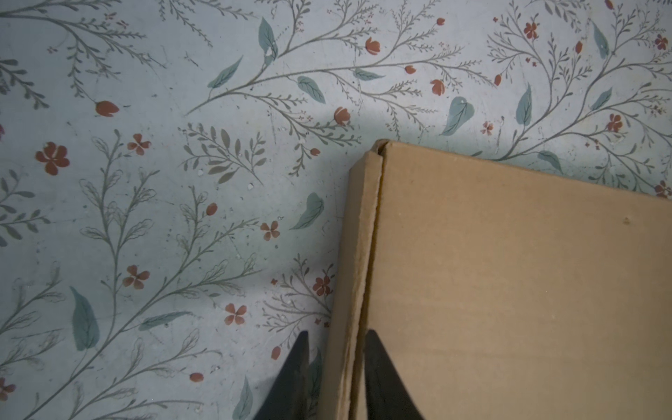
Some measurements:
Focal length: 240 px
1. How much up or down, in end-effector terms, separates the jaws' aim from the cardboard box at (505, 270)? Reply in plain English.
0.5 centimeters up relative to the gripper axis.
2. Find the left/right offset of the cardboard box relative to the tips of the gripper. Reply in plain English.
Estimate: 9.1 centimeters right.
